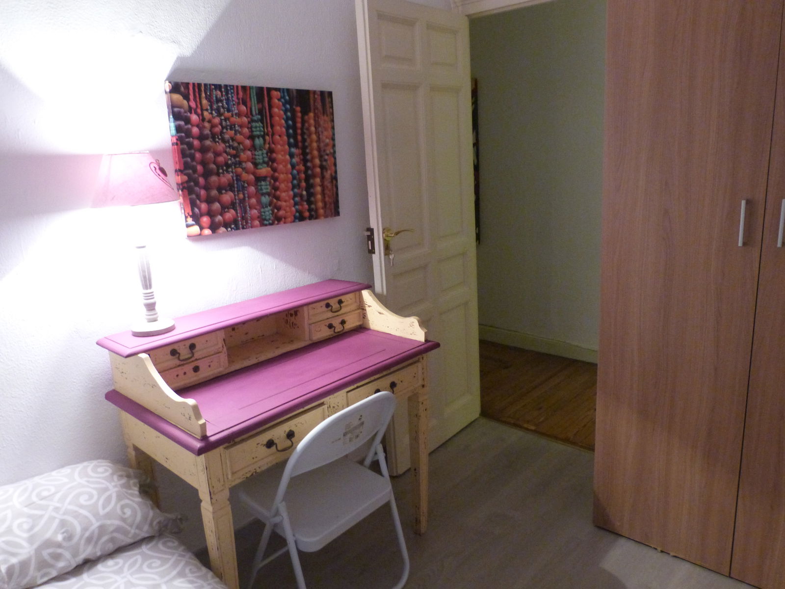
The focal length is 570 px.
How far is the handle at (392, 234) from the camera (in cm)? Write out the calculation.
Opposite edges: (382, 231), (413, 231)
True size: about 12.9 cm
Size in the image = 413 - 382 = 31 px
Distance from the camera = focal length * true size / size in the image = 570 * 12.9 / 31 = 237.2 cm
